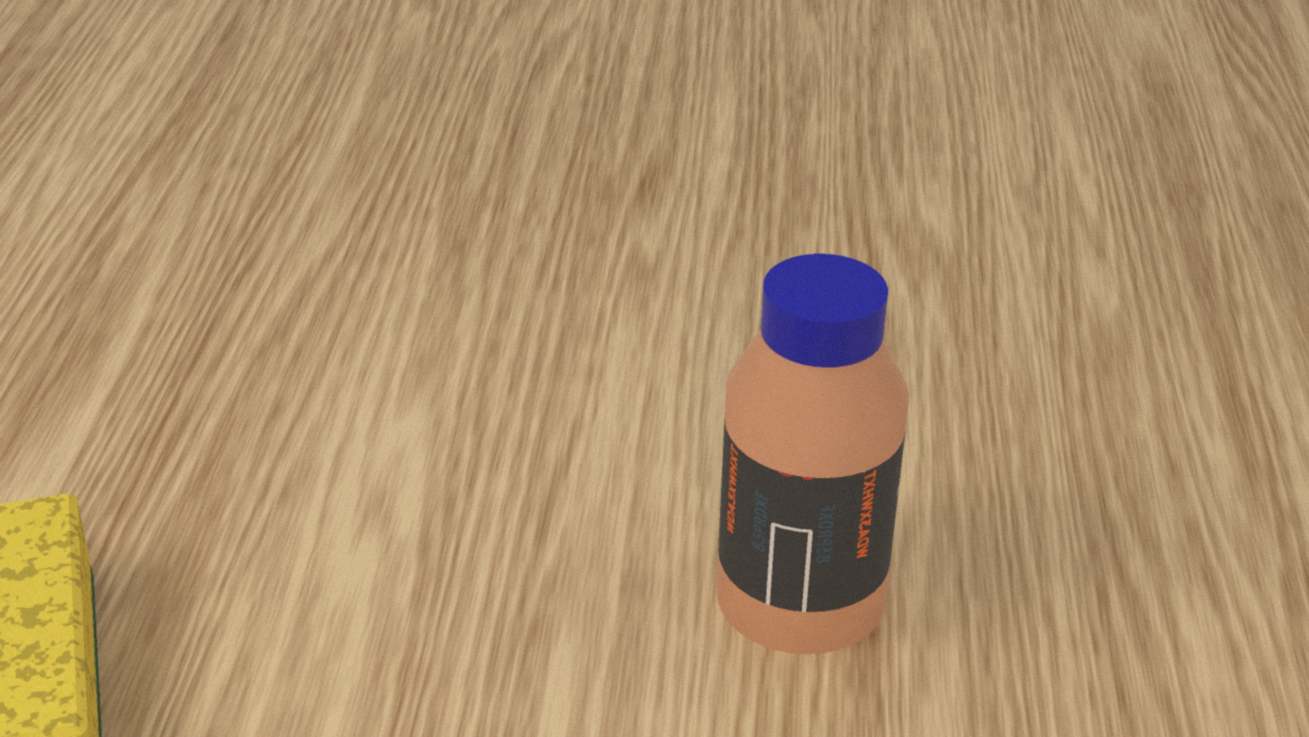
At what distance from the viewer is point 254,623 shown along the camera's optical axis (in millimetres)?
508

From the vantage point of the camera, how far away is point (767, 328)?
0.462 m

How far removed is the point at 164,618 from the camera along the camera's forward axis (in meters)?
0.509

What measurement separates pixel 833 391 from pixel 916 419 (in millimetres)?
131

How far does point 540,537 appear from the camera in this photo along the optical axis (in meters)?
0.538

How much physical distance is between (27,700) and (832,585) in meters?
0.196

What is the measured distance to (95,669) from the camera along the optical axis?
0.486 meters

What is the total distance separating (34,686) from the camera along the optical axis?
44.6 cm

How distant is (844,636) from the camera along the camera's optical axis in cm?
50.1

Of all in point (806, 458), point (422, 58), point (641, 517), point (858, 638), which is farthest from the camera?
point (422, 58)

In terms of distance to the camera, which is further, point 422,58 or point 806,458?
point 422,58

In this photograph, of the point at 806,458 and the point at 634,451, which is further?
the point at 634,451

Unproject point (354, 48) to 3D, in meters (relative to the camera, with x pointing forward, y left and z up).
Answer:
(0.779, 0.121, 0.130)

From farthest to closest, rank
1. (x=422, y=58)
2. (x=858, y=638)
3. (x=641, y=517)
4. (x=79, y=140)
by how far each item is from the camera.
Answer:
(x=422, y=58), (x=79, y=140), (x=641, y=517), (x=858, y=638)

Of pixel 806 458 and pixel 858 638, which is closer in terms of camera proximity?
pixel 806 458

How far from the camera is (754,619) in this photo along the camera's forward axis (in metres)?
0.501

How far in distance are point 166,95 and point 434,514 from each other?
0.912 feet

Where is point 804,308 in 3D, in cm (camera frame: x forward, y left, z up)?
(45.4, -3.5, 1.4)

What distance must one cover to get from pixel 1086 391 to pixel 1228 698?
0.432 ft

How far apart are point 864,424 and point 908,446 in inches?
4.49

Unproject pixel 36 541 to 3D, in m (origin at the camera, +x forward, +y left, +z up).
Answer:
(0.487, 0.156, -0.044)

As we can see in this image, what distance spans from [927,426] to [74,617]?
25.5cm

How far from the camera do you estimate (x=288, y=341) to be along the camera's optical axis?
2.009 ft
